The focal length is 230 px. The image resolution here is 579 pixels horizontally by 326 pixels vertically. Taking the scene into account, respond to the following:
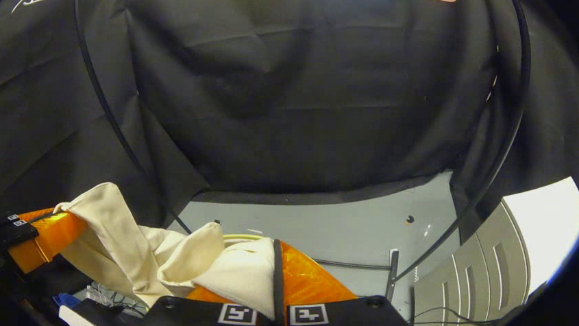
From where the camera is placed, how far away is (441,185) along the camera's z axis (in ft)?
3.686

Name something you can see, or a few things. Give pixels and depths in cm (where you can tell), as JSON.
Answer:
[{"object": "cream garment", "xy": [133, 245]}, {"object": "grey floor", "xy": [352, 235], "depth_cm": 98.9}]

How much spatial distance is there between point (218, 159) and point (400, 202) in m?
1.000

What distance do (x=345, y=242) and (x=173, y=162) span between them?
934 mm

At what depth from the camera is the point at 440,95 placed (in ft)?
2.415

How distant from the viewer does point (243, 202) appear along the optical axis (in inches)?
44.76

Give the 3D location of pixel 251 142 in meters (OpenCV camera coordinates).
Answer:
(-0.156, -0.096, 0.897)

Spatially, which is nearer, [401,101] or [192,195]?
[401,101]

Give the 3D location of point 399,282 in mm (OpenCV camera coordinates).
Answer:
(464, 560, 696)

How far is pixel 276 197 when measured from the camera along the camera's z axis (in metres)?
1.140

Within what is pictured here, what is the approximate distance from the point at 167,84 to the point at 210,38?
27.4 cm

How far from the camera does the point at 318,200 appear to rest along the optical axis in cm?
112.9

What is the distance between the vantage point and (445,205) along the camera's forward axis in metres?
1.005

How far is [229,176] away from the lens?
1.039 metres

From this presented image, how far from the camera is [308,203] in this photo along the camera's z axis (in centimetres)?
112.5

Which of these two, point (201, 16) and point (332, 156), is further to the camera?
point (332, 156)

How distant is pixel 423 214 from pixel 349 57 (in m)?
0.966
